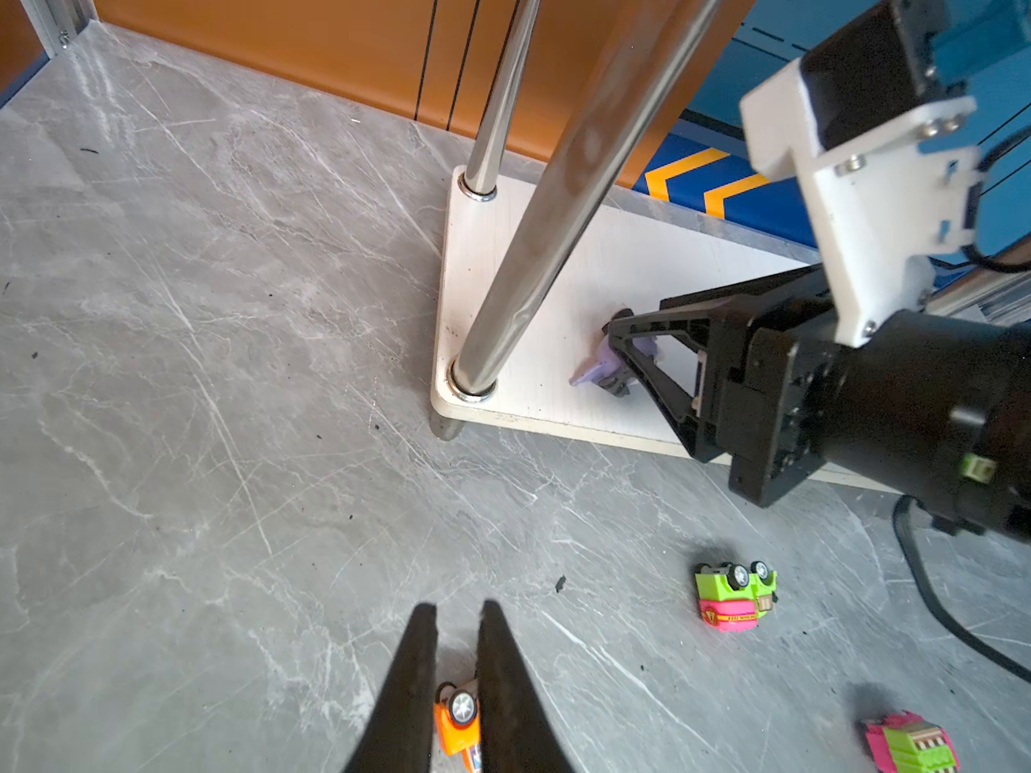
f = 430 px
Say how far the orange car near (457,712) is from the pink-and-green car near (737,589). 19 cm.
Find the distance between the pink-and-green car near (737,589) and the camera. 28 cm.
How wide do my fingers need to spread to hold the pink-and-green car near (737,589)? 5 cm.
